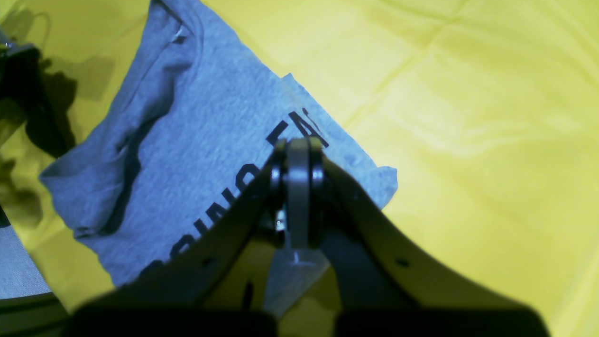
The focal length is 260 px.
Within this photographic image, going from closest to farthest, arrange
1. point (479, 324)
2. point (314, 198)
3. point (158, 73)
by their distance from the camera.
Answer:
1. point (479, 324)
2. point (314, 198)
3. point (158, 73)

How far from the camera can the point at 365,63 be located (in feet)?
0.804

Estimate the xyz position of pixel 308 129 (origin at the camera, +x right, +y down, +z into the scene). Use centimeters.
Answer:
(0.6, -2.6, 17.5)

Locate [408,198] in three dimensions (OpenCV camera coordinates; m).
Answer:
(0.092, 0.026, 0.219)

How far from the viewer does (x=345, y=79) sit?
240mm

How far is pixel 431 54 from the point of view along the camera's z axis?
0.251m

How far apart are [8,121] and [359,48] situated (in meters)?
0.317

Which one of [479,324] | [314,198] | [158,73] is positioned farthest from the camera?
[158,73]

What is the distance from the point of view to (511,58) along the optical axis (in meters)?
0.254

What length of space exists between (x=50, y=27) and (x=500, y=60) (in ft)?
1.422

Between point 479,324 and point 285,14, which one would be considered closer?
point 479,324

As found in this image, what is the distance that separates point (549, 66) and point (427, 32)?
127mm

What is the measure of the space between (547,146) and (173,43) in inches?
13.60

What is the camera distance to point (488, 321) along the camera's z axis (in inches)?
1.45

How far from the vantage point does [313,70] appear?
0.241 metres

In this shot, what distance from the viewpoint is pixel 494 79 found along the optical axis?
0.248 meters

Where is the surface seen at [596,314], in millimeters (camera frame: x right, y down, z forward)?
(245, 120, 205)

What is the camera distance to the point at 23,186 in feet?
0.692

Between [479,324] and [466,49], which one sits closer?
[479,324]

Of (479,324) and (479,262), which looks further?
(479,262)

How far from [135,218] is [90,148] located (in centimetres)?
6.1

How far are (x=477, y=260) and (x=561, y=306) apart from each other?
77 mm

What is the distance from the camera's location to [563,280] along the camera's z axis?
210mm
